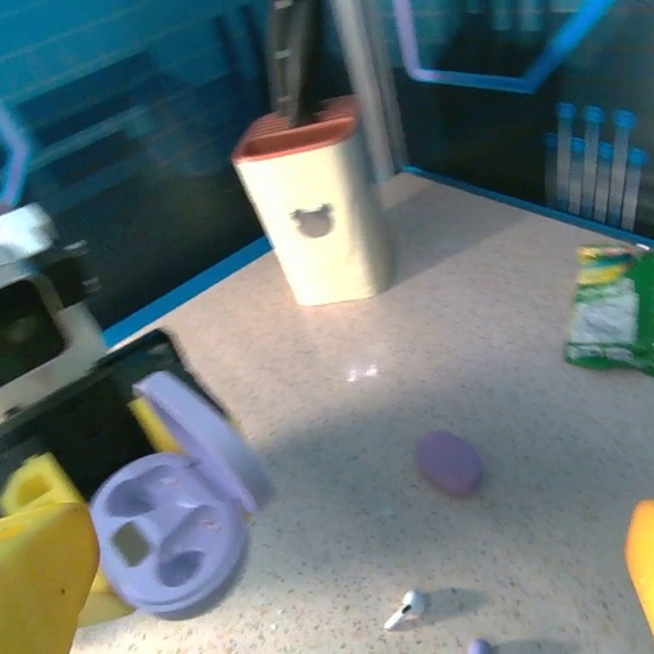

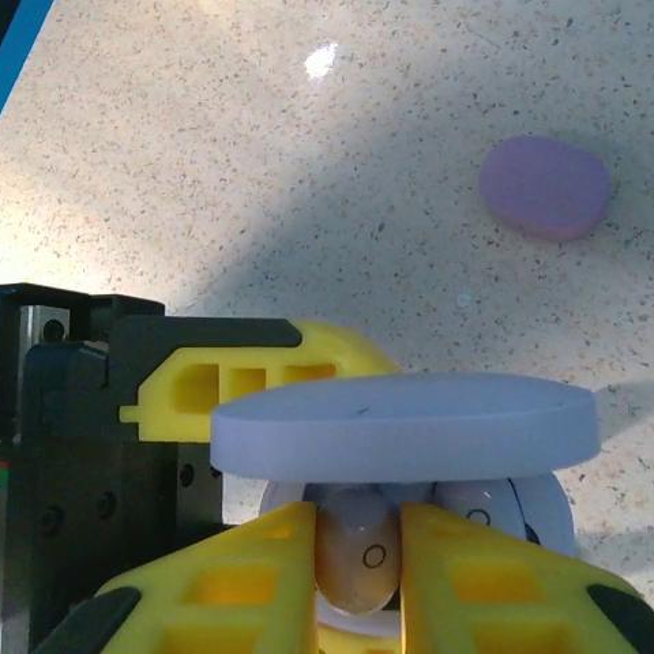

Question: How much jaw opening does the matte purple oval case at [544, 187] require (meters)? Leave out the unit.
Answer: 0.060

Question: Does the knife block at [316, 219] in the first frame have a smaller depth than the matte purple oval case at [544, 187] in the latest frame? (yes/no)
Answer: no

